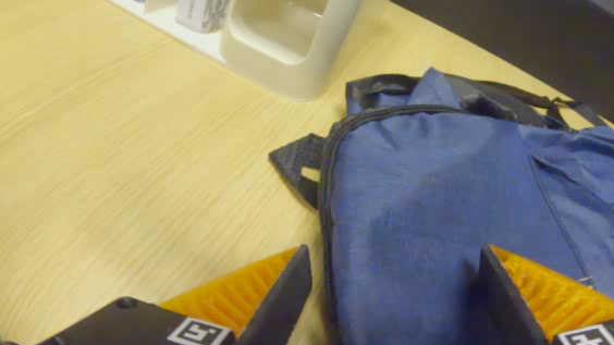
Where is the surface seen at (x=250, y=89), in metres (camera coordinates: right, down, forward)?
(-0.051, -0.080, 0.305)

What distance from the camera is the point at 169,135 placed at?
9.88 inches

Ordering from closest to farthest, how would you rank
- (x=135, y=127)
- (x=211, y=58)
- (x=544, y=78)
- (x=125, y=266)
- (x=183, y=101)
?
(x=125, y=266) → (x=135, y=127) → (x=183, y=101) → (x=211, y=58) → (x=544, y=78)

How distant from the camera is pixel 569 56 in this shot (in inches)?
18.19

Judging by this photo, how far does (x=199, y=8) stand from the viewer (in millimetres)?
308

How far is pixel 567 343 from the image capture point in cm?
5.9

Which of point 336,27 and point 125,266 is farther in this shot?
point 336,27

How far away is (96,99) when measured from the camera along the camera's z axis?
0.245 metres

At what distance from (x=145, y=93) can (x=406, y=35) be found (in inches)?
14.52

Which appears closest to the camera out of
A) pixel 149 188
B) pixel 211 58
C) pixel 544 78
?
pixel 149 188

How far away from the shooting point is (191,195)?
8.92 inches

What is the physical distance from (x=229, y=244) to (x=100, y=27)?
0.933 ft

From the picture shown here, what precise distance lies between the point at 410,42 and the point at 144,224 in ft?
1.365

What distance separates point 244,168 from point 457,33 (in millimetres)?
514

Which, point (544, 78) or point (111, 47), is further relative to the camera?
point (544, 78)

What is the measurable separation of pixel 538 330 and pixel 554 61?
0.615 meters

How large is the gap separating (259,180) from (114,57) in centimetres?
19.2

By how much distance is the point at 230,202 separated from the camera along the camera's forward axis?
9.04 inches

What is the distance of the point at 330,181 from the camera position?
8.01 inches

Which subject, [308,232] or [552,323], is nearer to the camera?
[552,323]

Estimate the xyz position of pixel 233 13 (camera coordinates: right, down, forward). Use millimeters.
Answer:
(-71, -153, 282)

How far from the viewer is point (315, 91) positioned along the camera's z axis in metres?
0.307

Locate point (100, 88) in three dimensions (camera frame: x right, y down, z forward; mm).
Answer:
(-176, -68, 252)
